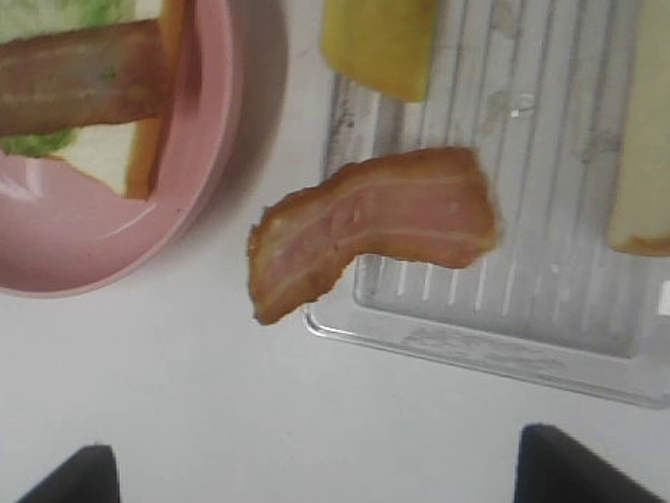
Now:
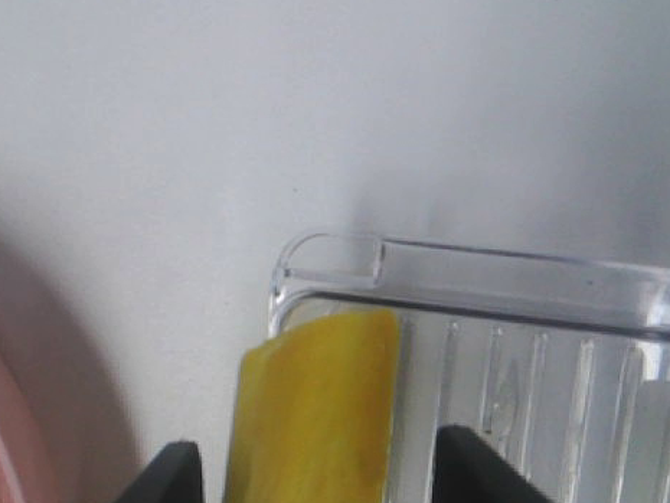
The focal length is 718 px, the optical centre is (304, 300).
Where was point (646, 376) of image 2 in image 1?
out of view
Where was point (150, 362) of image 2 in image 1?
out of view
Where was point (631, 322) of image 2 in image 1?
out of view
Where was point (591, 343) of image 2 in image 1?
out of view
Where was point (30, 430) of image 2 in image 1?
out of view
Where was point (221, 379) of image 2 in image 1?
out of view
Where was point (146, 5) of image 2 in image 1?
out of view
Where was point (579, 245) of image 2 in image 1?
out of view
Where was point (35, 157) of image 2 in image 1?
out of view
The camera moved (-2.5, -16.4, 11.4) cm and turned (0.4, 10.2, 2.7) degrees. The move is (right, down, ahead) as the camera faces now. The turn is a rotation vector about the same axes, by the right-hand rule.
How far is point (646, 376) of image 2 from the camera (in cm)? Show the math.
Same point in image 1: out of view, so can't triangulate
Depth by eye ≈ 17.9 cm
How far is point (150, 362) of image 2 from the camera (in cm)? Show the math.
Same point in image 1: out of view, so can't triangulate
Depth by eye ≈ 19.6 cm
